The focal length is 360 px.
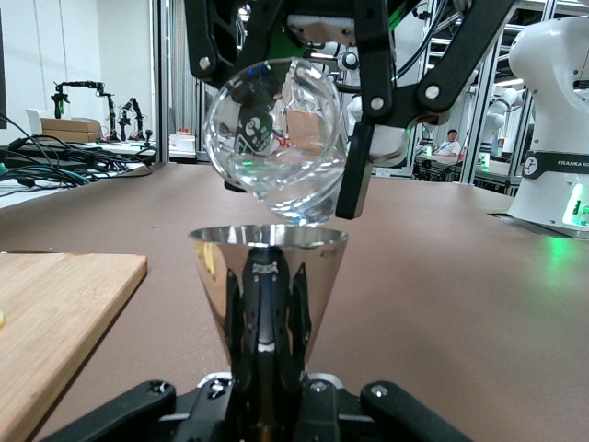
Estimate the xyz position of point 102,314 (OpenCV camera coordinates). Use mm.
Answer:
(-137, 63, 249)

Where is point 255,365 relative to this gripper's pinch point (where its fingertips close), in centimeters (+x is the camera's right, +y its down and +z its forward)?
(-0.2, -2.1, -6.0)

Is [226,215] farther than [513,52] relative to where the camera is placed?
No

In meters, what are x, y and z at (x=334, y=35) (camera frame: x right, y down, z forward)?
(0.020, -0.102, 0.191)

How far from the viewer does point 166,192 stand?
778 millimetres

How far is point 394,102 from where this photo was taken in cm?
18.1

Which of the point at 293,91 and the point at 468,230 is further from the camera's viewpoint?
the point at 468,230

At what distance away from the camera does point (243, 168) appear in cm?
18.1

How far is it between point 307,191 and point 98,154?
107.6cm

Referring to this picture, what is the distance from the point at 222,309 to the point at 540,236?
0.72 meters

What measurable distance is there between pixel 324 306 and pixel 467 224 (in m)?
0.67

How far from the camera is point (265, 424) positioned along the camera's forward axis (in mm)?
106

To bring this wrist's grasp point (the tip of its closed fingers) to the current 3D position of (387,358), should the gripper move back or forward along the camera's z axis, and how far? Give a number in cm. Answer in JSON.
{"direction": "forward", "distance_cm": 8.8}

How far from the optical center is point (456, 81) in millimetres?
172

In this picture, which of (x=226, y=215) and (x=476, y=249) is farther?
(x=226, y=215)

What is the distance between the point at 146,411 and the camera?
10.3cm

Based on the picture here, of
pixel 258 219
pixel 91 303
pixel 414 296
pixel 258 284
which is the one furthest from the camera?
pixel 258 219

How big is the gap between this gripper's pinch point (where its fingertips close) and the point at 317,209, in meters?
0.08

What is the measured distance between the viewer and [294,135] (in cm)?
17.9

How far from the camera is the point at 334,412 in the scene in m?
0.10

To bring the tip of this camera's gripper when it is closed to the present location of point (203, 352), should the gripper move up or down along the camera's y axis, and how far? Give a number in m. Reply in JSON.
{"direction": "down", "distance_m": 0.024}

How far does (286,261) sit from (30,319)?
0.727 feet

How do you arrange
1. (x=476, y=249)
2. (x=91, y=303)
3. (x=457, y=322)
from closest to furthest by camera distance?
(x=91, y=303) < (x=457, y=322) < (x=476, y=249)

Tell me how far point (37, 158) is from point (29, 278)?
2.660ft

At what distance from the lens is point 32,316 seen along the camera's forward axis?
0.23 meters

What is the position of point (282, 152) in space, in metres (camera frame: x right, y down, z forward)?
(-0.007, -0.037, 0.180)

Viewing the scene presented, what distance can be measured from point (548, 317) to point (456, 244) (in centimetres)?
22.7
